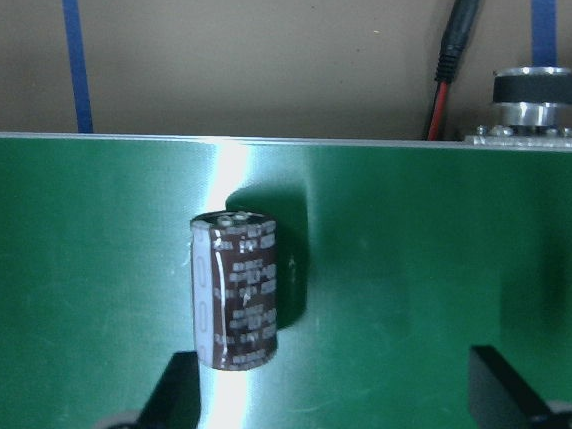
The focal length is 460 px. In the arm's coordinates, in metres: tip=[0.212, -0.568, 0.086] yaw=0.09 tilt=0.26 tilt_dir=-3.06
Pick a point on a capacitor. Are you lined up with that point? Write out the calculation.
Capacitor: at (232, 243)
Spot straight below the gripper: (339, 339)
Offset right in the picture ≈ -0.031 m
Offset up in the picture ≈ 0.042 m
Picture right, in the arm's axes = (cos(yaw), sin(yaw)) = (cos(0.09), sin(0.09)) = (0.996, 0.090)
Picture up, in the arm's axes = (-sin(yaw), cos(yaw)) = (-0.090, 0.996)
Move = offset right * picture right + offset up * picture up = -0.031 * (0.996, 0.090) + 0.042 * (-0.090, 0.996) = (-0.035, 0.039) m
Goal = tip + move = (0.212, -0.568) + (-0.035, 0.039) = (0.177, -0.529) m
Distance to move = sqrt((-0.035)^2 + 0.039^2) = 0.052 m
Lined up (within 0.02 m)? 0.052 >= 0.02, so no
